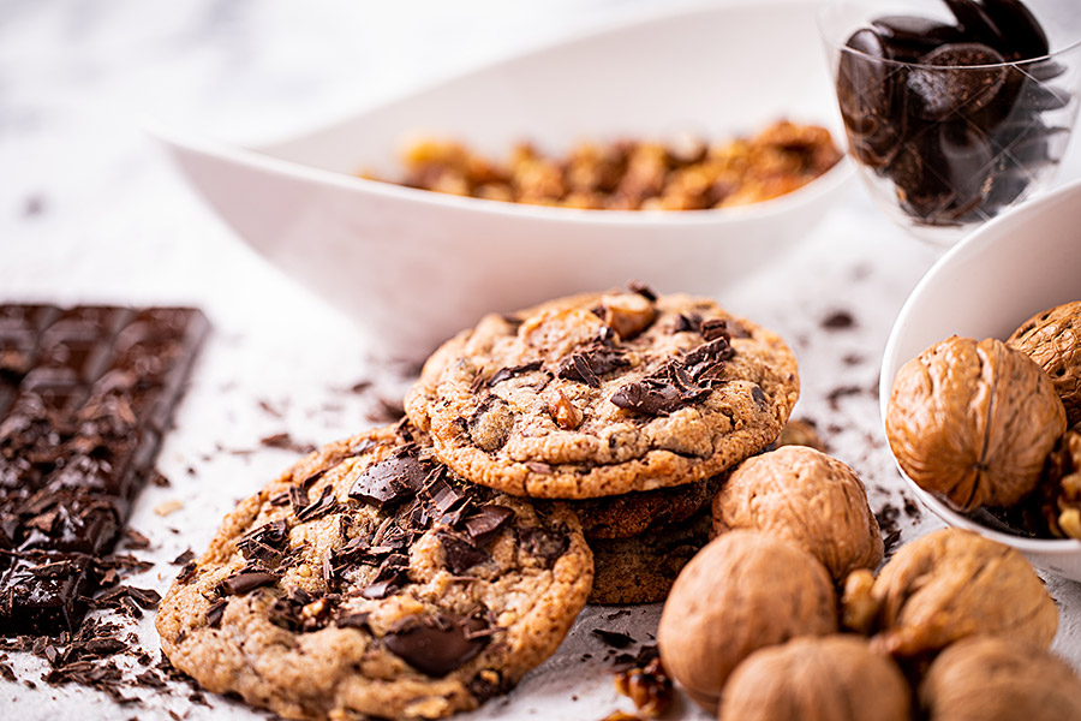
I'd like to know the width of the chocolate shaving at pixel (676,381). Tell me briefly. That'd be about 1.1 cm.
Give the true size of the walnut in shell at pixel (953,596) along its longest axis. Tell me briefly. I make the walnut in shell at pixel (953,596) about 4.0 cm.
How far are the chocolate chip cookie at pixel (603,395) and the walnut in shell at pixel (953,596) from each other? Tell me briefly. Around 9.5 cm, point to point.
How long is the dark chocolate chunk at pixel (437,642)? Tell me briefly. I'd put the dark chocolate chunk at pixel (437,642) at 2.2 cm.
